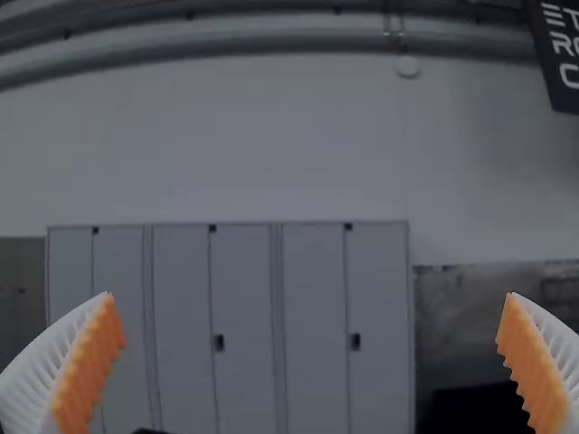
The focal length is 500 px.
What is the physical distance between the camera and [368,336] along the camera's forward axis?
2.177 metres

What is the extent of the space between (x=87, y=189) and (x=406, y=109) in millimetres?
2275

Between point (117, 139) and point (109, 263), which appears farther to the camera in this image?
point (117, 139)

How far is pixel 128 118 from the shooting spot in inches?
125.20

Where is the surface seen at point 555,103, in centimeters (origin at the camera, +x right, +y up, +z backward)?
(136.3, 69.6, -244.7)

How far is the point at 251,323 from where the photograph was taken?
2150 mm

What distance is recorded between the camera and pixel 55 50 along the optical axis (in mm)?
3071

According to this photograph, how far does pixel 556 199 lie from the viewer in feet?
10.744

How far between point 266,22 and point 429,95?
1240mm

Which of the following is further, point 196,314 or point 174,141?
point 174,141

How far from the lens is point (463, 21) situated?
3.330 m

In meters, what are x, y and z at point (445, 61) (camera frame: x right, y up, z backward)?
(0.935, 1.182, -3.315)

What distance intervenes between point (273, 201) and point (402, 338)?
4.481ft

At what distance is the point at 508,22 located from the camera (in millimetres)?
3388

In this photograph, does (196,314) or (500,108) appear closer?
(196,314)

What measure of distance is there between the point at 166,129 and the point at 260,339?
5.653 ft

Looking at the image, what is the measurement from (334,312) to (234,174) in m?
1.372

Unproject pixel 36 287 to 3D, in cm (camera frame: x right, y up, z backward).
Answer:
(-215.6, -47.9, -325.3)

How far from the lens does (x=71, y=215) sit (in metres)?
3.126

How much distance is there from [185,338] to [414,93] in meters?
2.221

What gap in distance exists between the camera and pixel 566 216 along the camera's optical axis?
327.4cm
